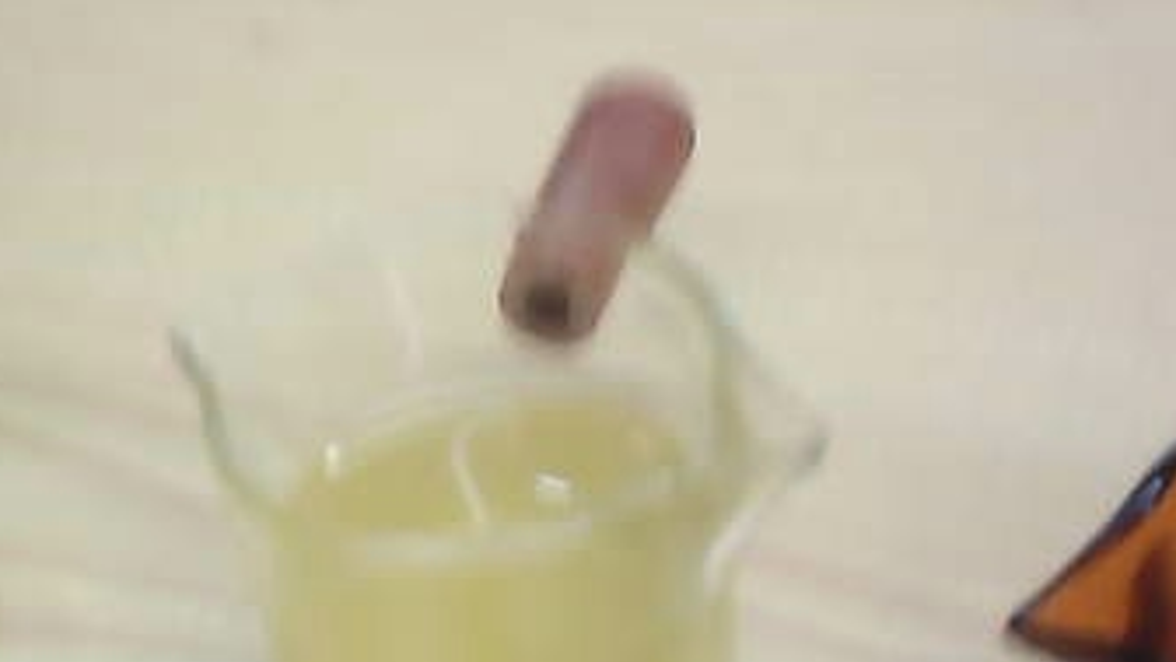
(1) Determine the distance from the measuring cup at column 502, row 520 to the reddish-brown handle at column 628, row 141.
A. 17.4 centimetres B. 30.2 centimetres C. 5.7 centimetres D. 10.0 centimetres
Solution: C. 5.7 centimetres
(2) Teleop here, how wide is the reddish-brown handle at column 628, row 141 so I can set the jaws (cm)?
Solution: 1.5 centimetres
